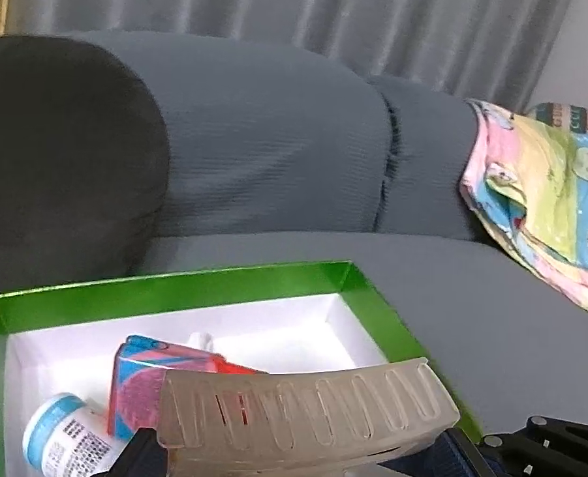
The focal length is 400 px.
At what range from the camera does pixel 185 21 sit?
0.744m

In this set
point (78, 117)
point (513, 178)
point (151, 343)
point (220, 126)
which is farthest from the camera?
point (513, 178)

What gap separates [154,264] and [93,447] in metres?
0.235

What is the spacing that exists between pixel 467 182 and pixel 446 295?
212 millimetres

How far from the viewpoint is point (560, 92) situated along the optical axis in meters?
1.124

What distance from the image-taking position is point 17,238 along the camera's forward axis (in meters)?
0.236

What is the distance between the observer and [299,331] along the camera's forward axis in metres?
0.335

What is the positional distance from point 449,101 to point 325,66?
0.232 meters

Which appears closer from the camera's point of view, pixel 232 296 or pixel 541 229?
pixel 232 296

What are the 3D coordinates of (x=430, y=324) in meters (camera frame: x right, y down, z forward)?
(0.145, 0.087, 0.401)

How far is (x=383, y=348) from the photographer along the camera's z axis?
0.288 m

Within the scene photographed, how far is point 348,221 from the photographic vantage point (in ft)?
1.899

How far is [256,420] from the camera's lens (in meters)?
0.093

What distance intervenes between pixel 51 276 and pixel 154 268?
0.138 meters

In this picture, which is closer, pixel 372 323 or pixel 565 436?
pixel 565 436

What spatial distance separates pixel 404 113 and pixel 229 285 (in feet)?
1.414

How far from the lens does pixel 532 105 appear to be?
4.041ft

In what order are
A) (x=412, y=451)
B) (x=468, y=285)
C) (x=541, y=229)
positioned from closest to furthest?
(x=412, y=451), (x=468, y=285), (x=541, y=229)

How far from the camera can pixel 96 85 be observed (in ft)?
0.978

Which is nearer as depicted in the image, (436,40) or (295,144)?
(295,144)

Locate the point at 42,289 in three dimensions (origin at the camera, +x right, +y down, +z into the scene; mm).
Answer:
(-157, 24, 215)

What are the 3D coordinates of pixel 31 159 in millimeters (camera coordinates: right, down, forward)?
(-194, -70, 253)

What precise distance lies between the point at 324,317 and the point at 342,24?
2.723 feet
